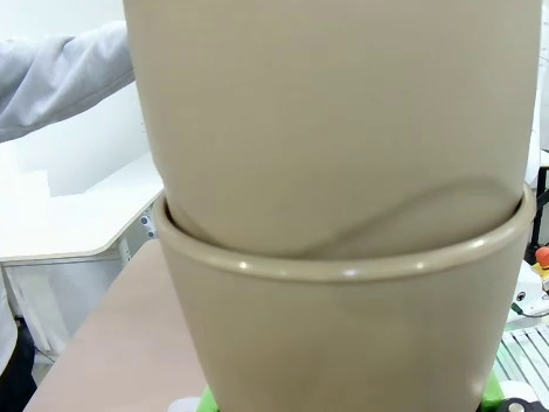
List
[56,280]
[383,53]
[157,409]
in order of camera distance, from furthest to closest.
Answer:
[56,280], [157,409], [383,53]

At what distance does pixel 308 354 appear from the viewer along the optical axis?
7.0 cm

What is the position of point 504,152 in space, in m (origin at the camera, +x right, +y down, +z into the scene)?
(0.037, -0.009, 0.062)

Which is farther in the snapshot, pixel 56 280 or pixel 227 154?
pixel 56 280

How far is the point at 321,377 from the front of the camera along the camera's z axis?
7.2cm

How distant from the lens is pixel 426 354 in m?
0.07

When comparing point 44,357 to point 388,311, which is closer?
point 388,311

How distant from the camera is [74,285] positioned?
2.04 m

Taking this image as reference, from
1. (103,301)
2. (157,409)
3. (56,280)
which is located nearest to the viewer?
(157,409)

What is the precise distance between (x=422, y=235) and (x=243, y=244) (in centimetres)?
2.8

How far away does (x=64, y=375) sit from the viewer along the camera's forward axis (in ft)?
1.79

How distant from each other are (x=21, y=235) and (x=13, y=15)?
44.02 inches

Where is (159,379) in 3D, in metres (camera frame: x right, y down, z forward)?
(-0.162, 0.235, 0.535)

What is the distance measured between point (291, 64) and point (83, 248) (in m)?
1.12

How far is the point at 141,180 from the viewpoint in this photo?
2.14 metres

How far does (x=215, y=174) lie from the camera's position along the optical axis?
0.214 ft

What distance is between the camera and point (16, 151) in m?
1.70

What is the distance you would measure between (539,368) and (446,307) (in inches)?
29.85

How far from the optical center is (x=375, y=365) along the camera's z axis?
69 millimetres

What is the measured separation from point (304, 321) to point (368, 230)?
1.8 cm

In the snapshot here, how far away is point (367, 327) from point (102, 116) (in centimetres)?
286.8

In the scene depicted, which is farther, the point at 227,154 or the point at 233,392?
the point at 233,392

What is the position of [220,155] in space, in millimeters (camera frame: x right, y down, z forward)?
(-8, -8, 63)
